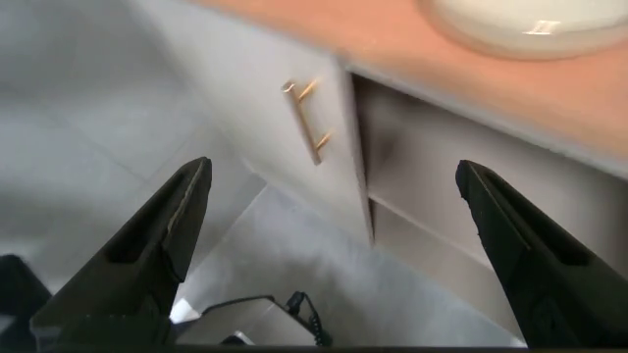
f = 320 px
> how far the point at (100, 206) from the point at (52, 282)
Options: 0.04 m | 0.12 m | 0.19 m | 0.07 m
0.19 m
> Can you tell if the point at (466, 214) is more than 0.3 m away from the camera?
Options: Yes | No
Yes
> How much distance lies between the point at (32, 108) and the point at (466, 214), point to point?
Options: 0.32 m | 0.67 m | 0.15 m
0.67 m
